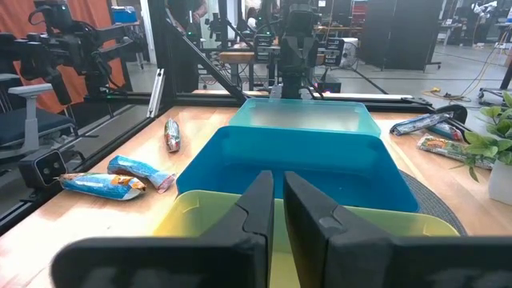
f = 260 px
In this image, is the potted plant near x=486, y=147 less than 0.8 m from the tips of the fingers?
yes
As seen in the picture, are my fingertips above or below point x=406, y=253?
above
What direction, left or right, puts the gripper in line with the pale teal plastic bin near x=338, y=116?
right
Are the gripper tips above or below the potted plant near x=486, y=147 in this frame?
below
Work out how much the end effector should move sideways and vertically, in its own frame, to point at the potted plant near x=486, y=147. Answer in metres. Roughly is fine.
right: 0.28; down: 0.07
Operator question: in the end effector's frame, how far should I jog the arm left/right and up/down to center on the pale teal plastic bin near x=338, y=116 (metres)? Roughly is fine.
right: 0.15; down: 0.07
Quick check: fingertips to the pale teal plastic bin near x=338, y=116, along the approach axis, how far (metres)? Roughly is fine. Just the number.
0.38
